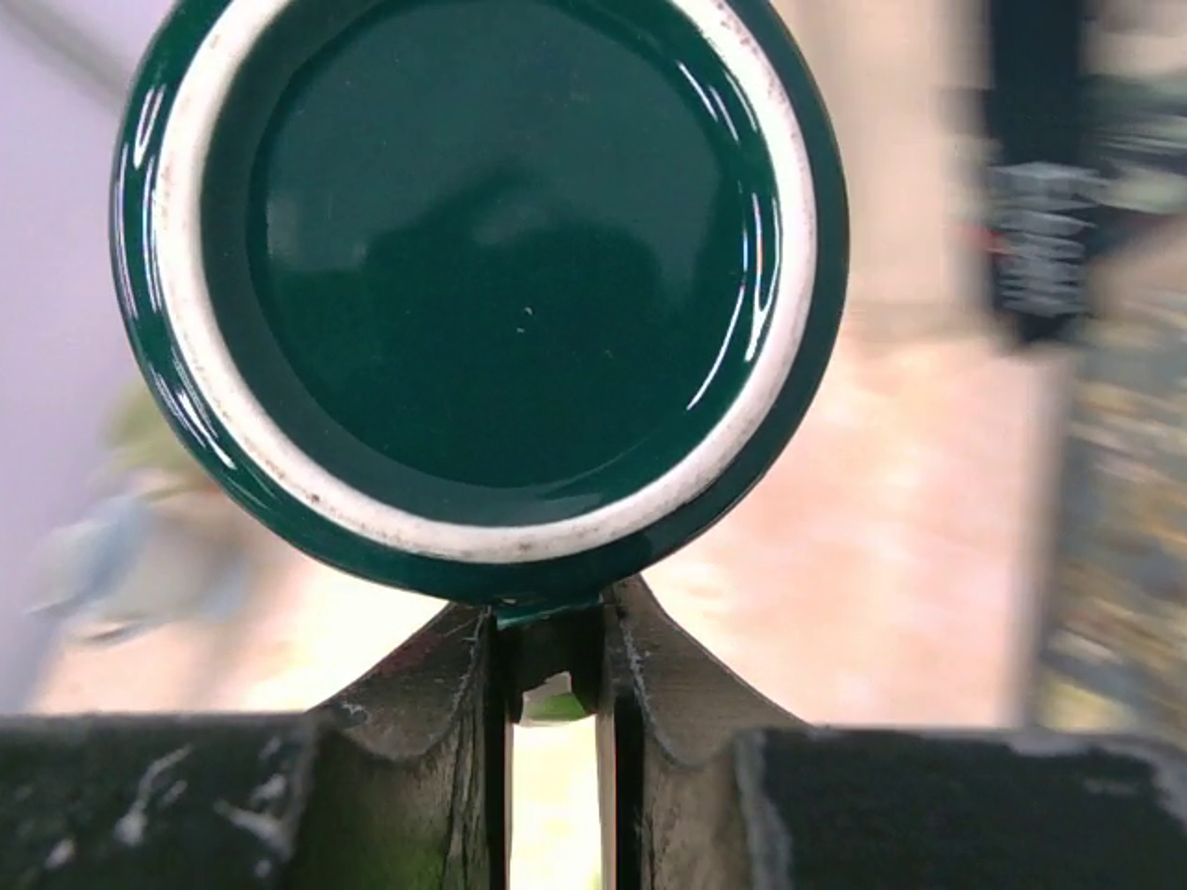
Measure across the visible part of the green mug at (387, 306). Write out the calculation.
True size ≈ 8.1 cm
Edges: (123, 306), (841, 306)
Size in the image = 841 - 123 = 718 px
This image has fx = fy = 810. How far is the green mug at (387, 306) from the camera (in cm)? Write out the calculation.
Distance from the camera = focal length × true size / size in the image = 810 × 8.1 / 718 = 9.1 cm
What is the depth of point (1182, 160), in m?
0.261
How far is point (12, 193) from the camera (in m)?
0.735
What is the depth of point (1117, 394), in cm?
33.9
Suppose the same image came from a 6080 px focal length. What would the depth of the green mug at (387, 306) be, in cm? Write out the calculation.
Distance from the camera = focal length × true size / size in the image = 6080 × 8.1 / 718 = 68.6 cm
